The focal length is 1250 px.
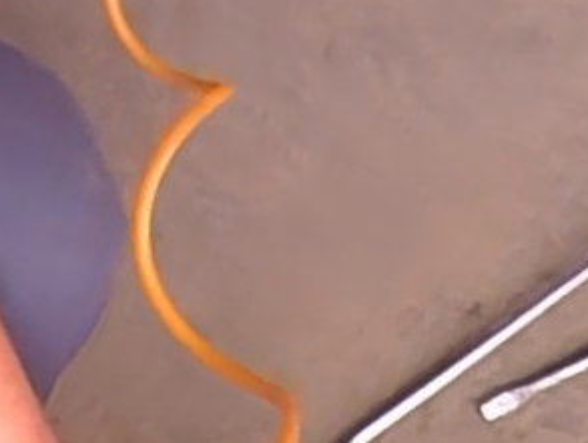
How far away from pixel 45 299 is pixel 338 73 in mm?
495

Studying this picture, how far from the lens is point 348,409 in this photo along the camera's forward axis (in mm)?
718

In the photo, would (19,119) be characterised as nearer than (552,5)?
Yes

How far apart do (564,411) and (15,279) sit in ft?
1.333

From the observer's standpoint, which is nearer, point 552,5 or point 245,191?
point 245,191

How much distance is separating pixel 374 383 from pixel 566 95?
0.294 meters

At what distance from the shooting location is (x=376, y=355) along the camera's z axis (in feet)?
2.445

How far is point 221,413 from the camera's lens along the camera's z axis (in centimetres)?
71.6

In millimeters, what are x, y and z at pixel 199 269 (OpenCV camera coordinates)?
(-58, 30, 764)

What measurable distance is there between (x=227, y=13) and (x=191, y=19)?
0.027m

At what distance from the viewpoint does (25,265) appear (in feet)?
1.391

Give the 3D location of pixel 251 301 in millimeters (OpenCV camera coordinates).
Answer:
(-26, 49, 760)

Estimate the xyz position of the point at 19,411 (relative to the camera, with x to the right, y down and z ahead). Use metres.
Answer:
(-0.083, 0.058, 0.379)

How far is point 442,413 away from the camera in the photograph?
0.722m

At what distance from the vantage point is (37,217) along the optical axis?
1.381ft

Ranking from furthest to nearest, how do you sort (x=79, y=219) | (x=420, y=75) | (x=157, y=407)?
(x=420, y=75)
(x=157, y=407)
(x=79, y=219)

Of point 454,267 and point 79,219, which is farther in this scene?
point 454,267

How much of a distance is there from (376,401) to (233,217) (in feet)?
0.527

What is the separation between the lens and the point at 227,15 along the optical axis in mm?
897

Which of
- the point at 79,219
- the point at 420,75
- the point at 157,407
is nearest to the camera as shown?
the point at 79,219

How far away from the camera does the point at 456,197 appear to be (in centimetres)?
83.7

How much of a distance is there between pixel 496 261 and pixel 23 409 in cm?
46.7

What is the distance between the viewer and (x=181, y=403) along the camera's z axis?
717mm
